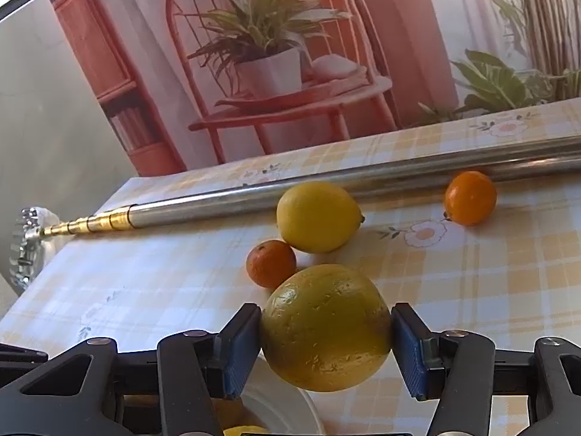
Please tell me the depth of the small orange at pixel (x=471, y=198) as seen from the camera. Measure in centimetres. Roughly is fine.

30 cm

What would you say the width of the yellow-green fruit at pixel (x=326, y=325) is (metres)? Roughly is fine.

0.04 m

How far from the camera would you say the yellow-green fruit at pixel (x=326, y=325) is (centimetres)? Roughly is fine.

12 cm

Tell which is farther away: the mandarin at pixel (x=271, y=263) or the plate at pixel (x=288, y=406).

the mandarin

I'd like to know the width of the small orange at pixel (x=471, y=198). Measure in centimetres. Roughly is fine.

4 cm

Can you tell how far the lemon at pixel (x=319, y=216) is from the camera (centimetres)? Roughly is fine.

32 cm

